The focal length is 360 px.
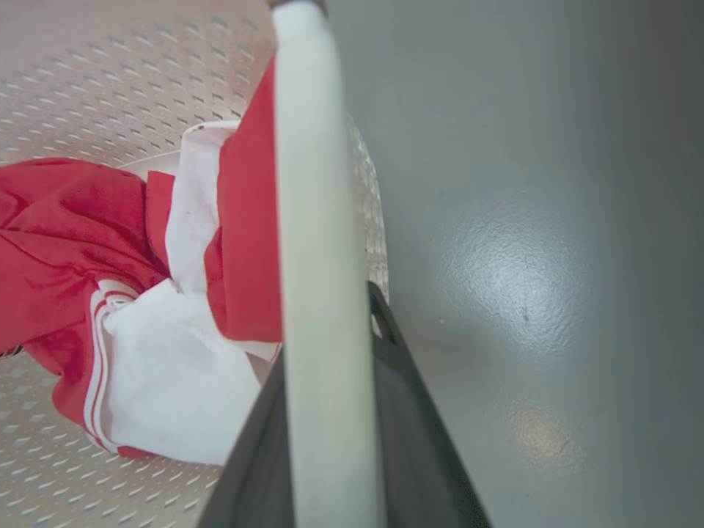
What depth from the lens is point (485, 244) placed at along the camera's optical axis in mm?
207

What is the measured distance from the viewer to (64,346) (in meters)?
0.174

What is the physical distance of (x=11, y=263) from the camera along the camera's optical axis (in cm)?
15.8

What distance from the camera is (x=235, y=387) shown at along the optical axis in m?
0.159

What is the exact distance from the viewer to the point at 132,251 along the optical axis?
174 millimetres

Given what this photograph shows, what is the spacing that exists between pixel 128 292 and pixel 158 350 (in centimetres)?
3.3

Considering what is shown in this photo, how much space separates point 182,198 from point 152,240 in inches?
1.23

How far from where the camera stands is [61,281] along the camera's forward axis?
163 millimetres

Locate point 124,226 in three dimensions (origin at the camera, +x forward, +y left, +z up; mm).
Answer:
(180, 119, 20)

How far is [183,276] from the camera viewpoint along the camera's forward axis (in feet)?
0.527

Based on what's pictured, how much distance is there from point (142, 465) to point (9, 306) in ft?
0.356

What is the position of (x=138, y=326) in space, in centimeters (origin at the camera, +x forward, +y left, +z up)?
(15.9, 9.8, -2.9)

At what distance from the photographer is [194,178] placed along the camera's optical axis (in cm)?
16.9

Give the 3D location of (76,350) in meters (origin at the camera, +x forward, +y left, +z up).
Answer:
(0.175, 0.142, -0.045)

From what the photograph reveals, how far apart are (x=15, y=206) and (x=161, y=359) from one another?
0.367ft

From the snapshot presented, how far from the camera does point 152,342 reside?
15.9cm

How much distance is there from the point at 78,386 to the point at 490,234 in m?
0.235

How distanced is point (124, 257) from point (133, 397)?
6.7 centimetres
